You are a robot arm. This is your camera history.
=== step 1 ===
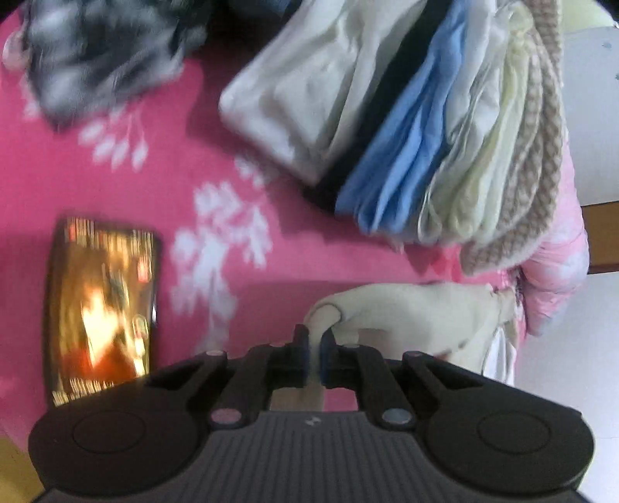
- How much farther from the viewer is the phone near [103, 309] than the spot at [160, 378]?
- 0.063m.
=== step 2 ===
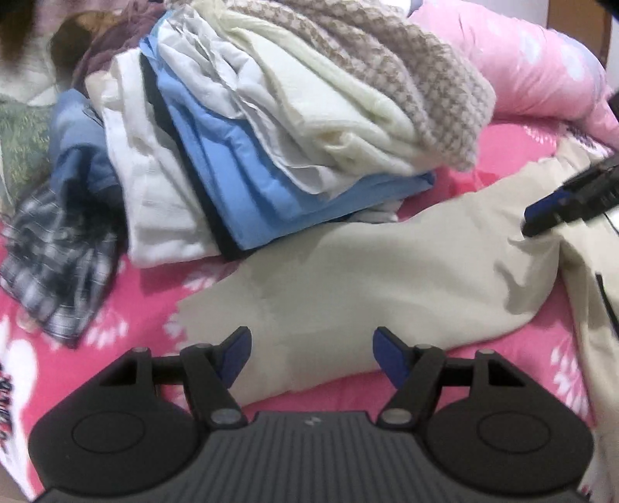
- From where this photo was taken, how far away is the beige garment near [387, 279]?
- 0.239m.
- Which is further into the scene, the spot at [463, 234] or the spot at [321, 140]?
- The spot at [463, 234].
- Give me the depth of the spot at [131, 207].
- 0.209m.
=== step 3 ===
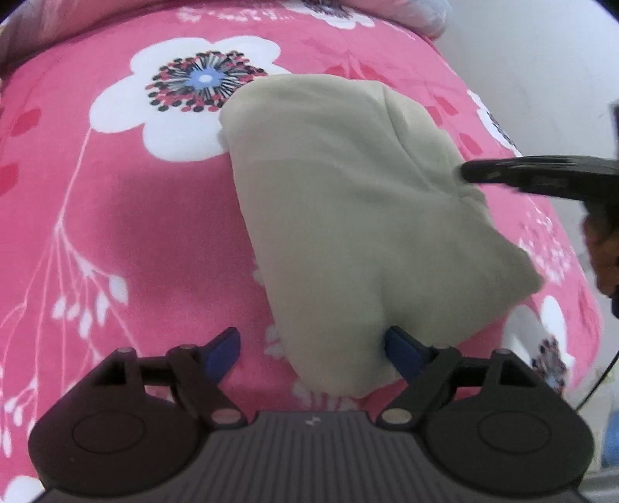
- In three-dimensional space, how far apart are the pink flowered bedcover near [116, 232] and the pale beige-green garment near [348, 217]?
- 0.161m.
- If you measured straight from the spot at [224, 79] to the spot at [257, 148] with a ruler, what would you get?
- 0.156m.
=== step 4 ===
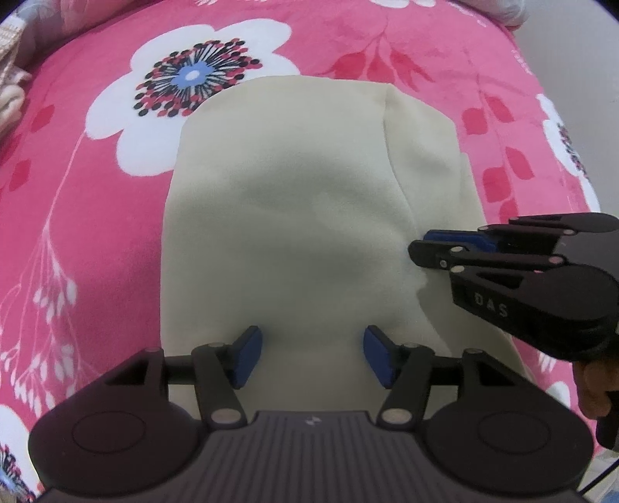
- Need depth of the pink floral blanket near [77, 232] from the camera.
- 0.195m.
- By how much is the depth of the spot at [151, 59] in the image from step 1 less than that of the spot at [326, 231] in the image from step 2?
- 0.108m.
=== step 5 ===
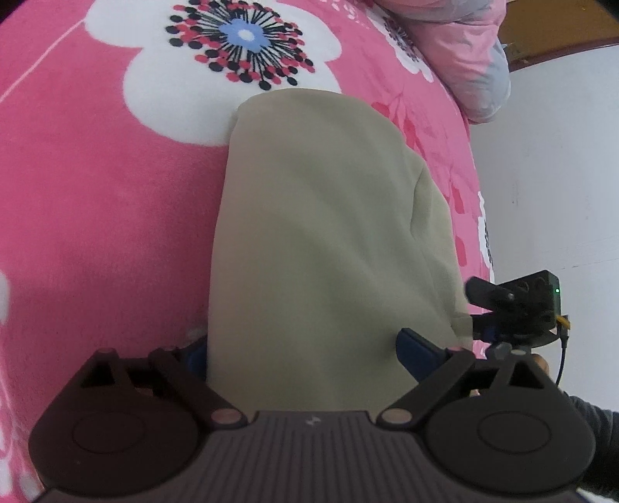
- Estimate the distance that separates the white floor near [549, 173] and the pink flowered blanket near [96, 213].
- 1.203m.
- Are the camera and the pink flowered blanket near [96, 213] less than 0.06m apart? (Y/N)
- N.
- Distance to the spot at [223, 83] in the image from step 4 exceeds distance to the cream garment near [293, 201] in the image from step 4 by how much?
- 0.056m.
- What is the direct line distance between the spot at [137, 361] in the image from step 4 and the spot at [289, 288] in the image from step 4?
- 0.106m.
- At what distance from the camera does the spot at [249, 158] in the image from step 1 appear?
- 0.220m.
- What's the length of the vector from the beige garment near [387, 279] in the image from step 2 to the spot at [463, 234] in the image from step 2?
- 0.101m.
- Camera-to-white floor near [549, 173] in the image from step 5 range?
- 0.746m.
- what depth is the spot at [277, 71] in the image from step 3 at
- 0.284m.
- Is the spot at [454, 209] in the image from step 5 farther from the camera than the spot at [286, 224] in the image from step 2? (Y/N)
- Y.
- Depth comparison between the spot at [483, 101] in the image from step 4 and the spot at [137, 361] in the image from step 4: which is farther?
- The spot at [483, 101] in the image from step 4.
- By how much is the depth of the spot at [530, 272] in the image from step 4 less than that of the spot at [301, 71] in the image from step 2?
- 0.088m.
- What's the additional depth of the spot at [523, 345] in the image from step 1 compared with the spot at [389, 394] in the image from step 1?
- 0.811m.
